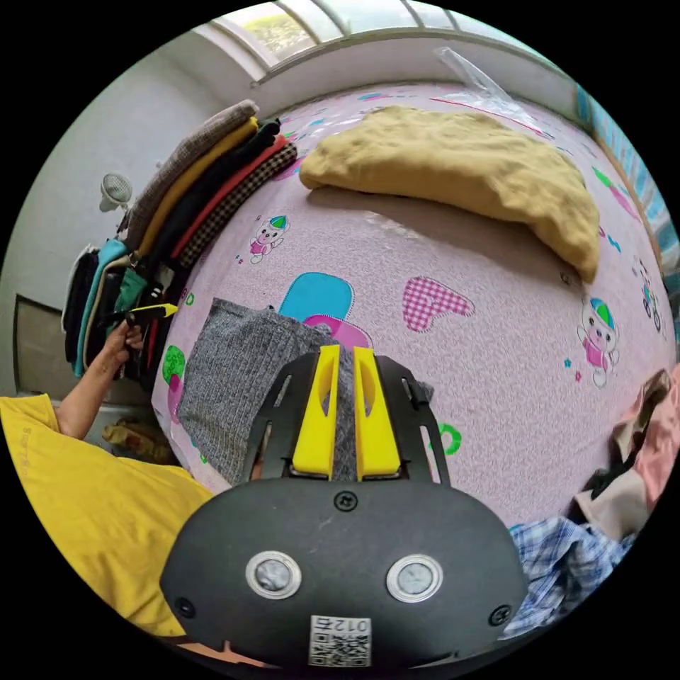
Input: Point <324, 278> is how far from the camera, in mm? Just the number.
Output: 379
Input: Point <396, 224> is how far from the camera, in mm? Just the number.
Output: 346
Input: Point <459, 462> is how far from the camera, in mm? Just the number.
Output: 226
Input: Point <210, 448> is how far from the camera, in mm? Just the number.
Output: 387
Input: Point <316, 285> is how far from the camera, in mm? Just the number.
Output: 383
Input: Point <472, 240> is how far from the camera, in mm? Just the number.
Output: 283
